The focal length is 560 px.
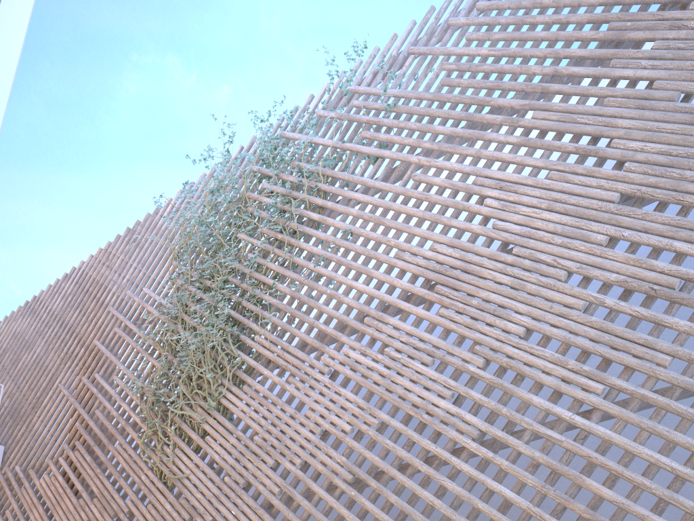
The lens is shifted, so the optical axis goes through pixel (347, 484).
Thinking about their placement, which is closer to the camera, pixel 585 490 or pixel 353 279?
pixel 353 279

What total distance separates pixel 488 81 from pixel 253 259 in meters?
1.34

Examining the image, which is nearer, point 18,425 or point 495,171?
point 495,171

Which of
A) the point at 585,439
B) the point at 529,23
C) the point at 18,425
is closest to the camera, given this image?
the point at 585,439

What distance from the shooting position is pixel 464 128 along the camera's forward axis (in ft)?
8.22

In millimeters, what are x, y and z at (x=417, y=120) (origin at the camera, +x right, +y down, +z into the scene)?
(342, -1760, 2694)

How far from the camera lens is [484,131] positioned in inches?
92.8

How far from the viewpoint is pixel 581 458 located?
2.96m

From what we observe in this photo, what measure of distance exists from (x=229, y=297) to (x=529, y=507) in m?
2.06

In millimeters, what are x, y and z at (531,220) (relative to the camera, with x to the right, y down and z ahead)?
(689, -989, 2089)

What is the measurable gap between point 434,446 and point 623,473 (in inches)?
25.2

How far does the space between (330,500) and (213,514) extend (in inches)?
26.0

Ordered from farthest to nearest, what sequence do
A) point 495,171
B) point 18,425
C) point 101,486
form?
1. point 18,425
2. point 101,486
3. point 495,171

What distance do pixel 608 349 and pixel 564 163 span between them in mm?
823

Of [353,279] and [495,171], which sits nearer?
[495,171]

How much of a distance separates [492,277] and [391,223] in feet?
2.11

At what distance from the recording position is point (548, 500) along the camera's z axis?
3.01 m

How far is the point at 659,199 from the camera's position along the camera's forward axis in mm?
1851

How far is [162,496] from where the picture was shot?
2.84 metres

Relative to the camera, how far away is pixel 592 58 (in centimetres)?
217

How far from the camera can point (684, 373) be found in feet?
5.57

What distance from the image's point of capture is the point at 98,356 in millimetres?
3768

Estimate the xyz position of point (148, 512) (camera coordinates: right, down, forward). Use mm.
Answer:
(-1024, 142, 2871)
